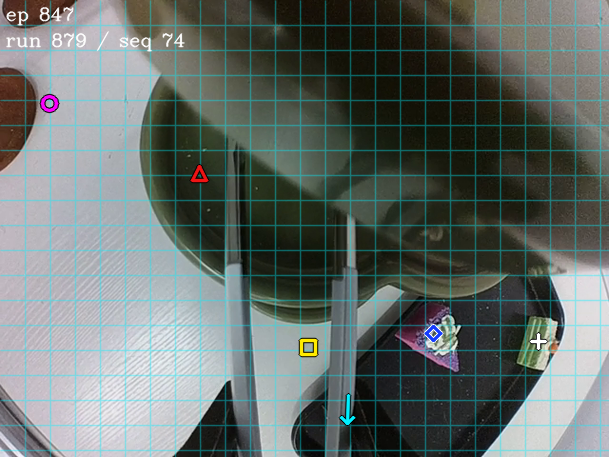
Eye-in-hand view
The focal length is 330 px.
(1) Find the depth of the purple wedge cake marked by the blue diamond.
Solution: It's about 10.3 inches away.
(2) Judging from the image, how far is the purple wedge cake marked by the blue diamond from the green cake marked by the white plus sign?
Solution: It's about 7.6 inches.
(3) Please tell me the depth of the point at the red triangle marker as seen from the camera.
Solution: Looks like 5.0 inches.
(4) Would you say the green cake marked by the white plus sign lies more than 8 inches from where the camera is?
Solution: Yes.
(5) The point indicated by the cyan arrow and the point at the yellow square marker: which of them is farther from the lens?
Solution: Probably the point at the yellow square marker.
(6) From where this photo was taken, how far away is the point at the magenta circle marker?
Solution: It's 8.9 inches away.
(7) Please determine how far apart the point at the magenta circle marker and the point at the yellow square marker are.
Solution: Straight line: 12.8 inches.
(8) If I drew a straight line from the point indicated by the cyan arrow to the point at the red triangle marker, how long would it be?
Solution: Estimated: 4.1 inches.
